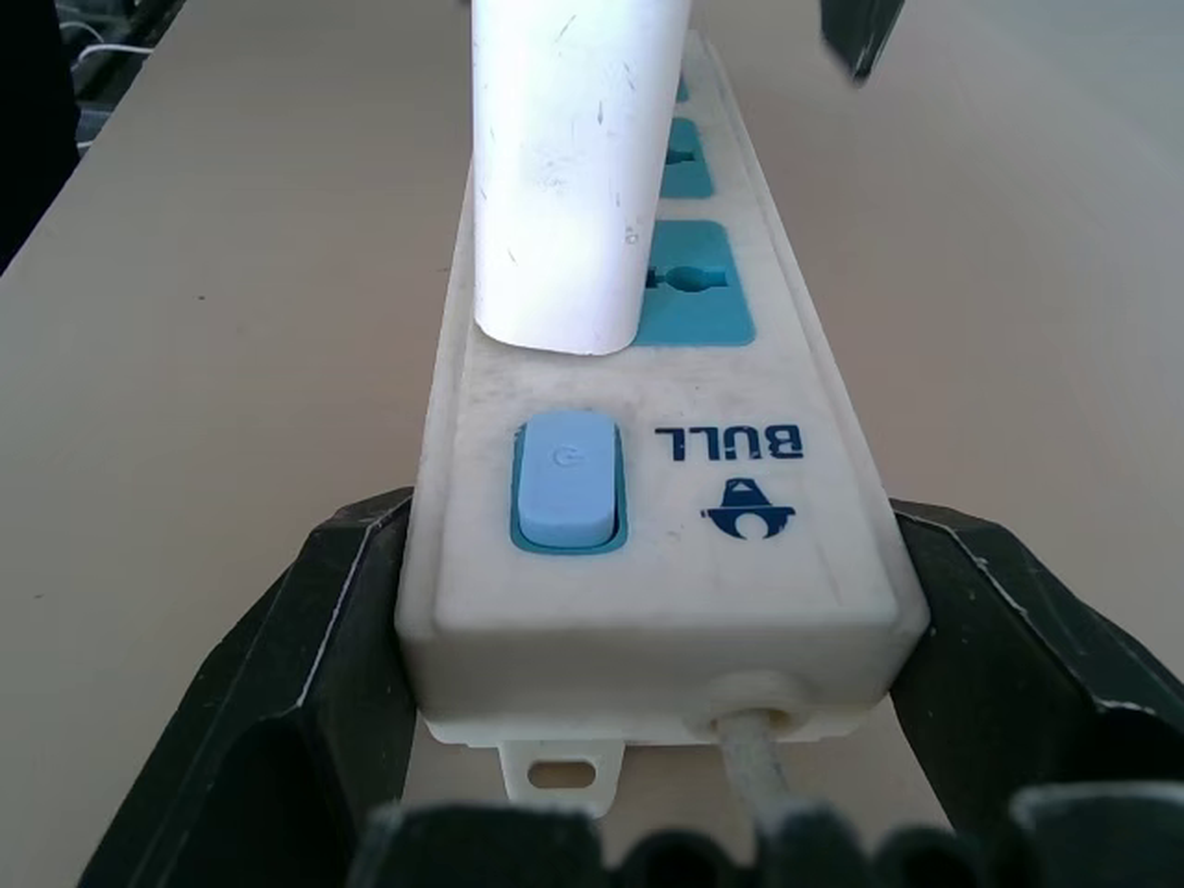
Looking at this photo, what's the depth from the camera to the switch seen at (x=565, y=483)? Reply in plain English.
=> The switch seen at (x=565, y=483) has a depth from the camera of 8.0 cm.
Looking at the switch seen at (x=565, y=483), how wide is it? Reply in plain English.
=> Side to side, the width of the switch seen at (x=565, y=483) is about 1.2 cm.
